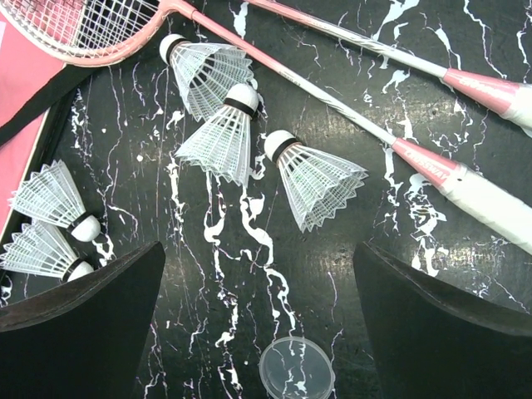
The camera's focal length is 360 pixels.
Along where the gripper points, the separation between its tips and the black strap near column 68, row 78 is 23 cm.
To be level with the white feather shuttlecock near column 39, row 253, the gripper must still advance 11 cm.
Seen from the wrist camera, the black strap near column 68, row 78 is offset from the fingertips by 19 cm to the left.
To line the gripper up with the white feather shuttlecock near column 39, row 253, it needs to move 22 cm to the left.
